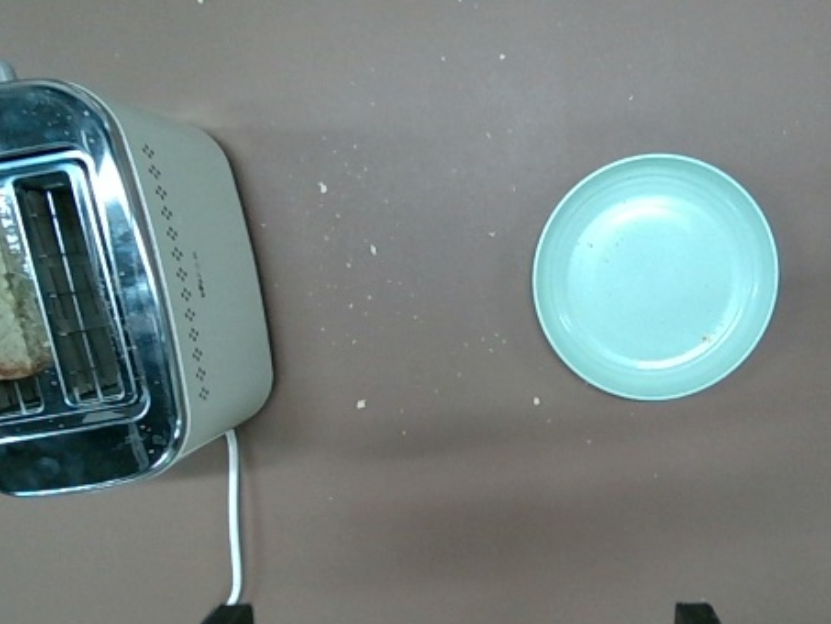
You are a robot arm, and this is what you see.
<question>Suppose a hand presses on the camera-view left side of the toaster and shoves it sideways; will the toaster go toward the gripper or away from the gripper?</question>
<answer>Toward the gripper.</answer>
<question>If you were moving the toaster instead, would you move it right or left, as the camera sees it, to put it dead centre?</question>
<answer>Right.</answer>
